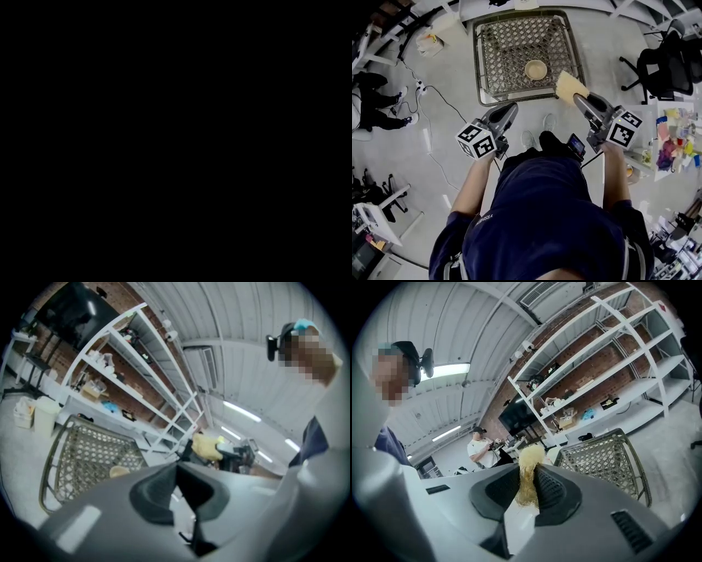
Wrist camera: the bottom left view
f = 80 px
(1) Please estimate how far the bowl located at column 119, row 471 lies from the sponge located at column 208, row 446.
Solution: 0.43 m
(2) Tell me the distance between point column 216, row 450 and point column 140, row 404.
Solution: 1.88 m
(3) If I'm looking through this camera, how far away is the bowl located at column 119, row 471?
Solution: 0.33 m
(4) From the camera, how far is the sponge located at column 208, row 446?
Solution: 0.22 m
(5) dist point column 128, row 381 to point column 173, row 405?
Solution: 1.32 m
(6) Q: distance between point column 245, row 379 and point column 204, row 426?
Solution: 3.82 m
